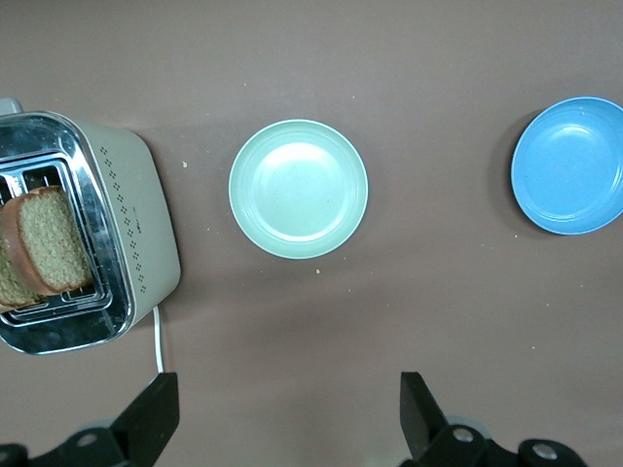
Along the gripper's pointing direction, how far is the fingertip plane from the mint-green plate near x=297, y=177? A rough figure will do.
16 inches
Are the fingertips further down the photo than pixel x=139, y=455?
no
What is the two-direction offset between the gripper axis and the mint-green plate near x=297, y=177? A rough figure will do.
left 1 inch, up 5 inches
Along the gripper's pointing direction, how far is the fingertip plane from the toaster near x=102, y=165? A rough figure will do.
10 inches
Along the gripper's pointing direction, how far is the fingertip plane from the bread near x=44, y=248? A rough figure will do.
8 inches
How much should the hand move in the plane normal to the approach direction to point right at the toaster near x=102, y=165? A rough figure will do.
left 8 inches, up 5 inches
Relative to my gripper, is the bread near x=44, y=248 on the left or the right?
left
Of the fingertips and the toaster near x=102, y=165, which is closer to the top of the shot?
the toaster near x=102, y=165
